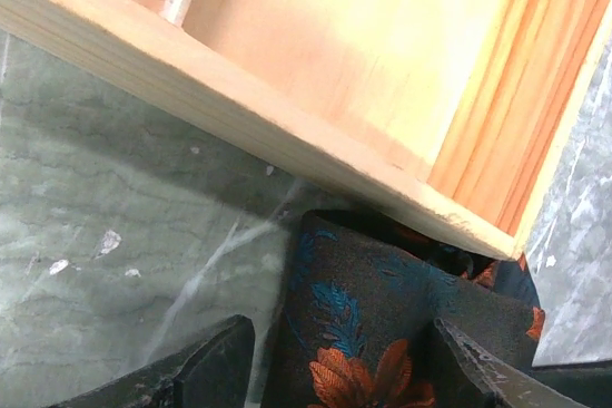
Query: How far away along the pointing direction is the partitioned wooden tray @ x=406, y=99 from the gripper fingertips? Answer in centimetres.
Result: 6.9
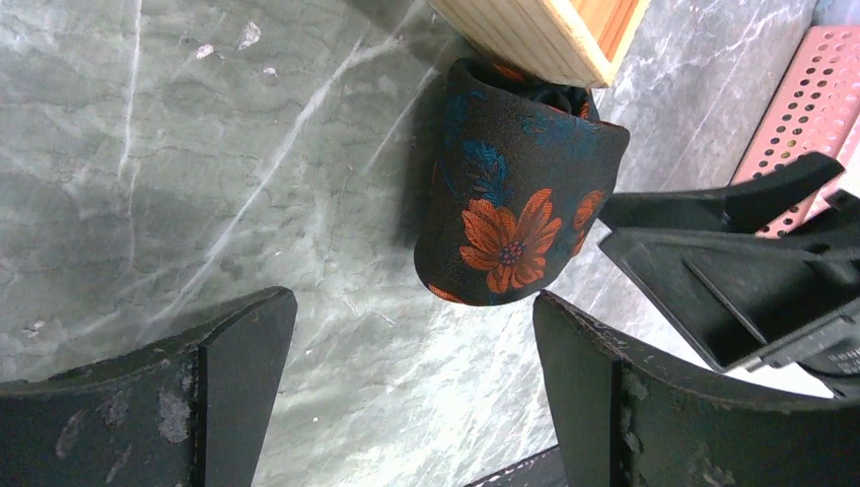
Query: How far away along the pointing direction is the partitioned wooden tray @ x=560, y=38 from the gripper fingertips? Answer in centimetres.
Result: 5.3
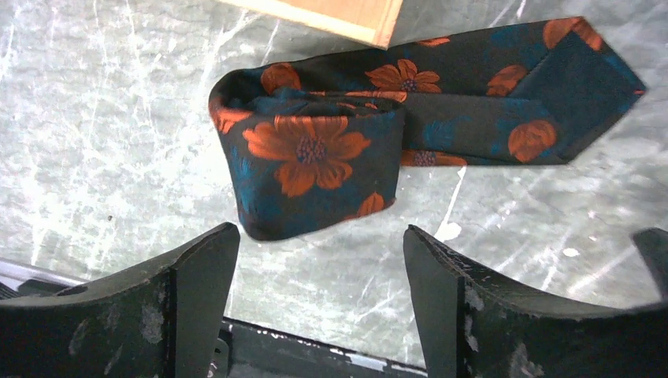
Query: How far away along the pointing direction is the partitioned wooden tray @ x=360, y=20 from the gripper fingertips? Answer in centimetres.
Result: 6.8
